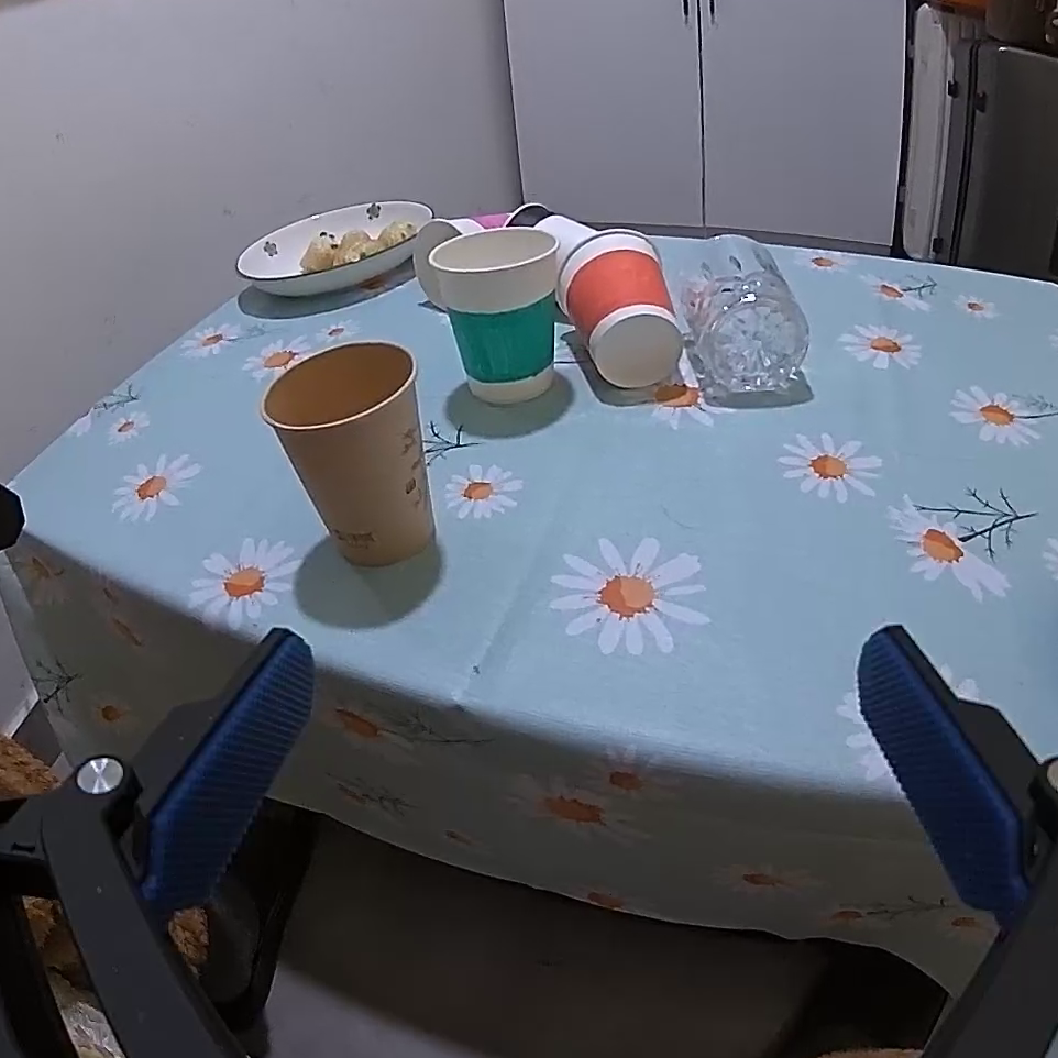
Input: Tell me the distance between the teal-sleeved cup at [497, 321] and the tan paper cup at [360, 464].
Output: 14.0 centimetres
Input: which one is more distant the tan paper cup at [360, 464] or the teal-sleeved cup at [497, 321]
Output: The teal-sleeved cup
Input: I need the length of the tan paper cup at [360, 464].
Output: 10.5 centimetres
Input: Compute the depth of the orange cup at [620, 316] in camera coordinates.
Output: 38.3 centimetres
